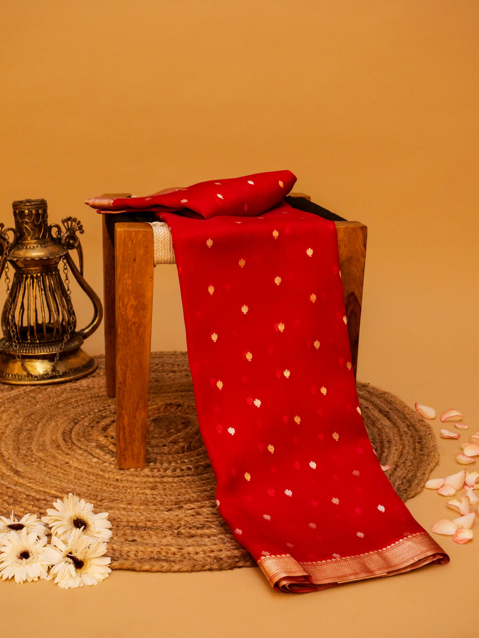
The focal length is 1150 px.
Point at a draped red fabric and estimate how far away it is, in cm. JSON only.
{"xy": [286, 400], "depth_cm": 179.5}
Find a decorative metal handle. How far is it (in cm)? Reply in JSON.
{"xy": [78, 272], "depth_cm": 229.6}
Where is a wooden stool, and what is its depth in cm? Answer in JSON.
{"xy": [139, 318], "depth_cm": 179.2}
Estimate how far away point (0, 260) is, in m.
2.217
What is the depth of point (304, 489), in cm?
174.7
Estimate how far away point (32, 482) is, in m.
1.811
